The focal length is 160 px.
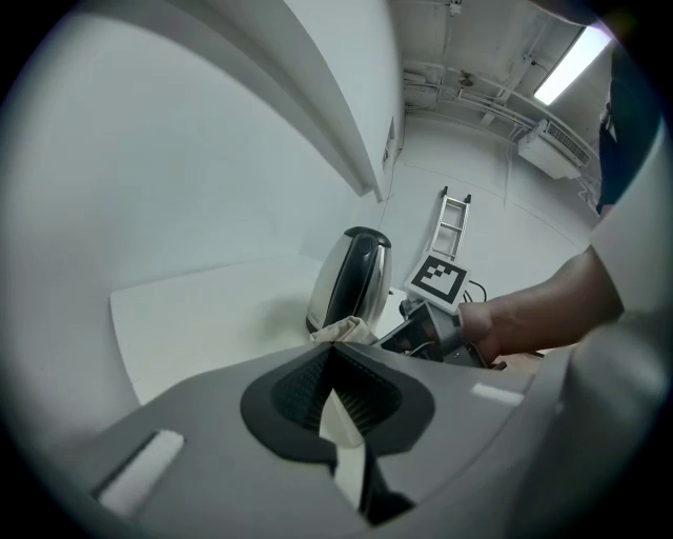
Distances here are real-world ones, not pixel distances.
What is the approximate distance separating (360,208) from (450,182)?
1313 millimetres

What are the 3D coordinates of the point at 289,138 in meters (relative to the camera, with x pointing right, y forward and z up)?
(-0.160, 0.469, 0.473)

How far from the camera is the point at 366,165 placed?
0.994 metres

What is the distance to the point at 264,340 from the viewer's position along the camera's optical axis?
0.249m

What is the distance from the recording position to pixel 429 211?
177.6 cm

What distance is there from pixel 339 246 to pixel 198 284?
0.361m

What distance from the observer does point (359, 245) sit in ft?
0.792

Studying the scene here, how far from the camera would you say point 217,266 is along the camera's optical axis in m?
0.433

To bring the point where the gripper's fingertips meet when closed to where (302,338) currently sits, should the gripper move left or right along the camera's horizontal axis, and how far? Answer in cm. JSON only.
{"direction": "left", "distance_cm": 6.7}

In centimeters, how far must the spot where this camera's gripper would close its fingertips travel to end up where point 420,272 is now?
12.4

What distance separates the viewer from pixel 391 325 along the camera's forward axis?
0.412 meters

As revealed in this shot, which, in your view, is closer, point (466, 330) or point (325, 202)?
point (466, 330)

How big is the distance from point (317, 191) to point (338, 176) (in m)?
0.244

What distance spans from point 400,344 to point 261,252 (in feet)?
1.935

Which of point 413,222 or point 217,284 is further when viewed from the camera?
point 413,222

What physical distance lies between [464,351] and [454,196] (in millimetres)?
2301

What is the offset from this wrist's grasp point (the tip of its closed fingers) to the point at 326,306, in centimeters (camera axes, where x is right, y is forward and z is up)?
(-2.0, 14.9, -1.0)

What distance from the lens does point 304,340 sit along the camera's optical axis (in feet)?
0.907

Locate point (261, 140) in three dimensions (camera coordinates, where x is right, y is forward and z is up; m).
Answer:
(-0.222, 0.382, 0.393)

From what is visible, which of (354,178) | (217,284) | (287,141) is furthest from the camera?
(354,178)

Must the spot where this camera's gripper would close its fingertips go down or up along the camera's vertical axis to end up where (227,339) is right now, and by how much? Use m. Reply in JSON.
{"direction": "down", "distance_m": 0.064}

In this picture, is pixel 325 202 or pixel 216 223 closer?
pixel 216 223

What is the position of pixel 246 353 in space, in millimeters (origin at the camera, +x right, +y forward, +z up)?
(-136, 212, -131)

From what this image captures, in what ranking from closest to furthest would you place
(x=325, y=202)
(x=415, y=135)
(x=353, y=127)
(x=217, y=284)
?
(x=217, y=284) → (x=353, y=127) → (x=325, y=202) → (x=415, y=135)

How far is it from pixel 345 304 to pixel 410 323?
0.360ft

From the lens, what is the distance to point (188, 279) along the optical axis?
32.9 cm

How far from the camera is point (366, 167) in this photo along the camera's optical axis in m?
1.032
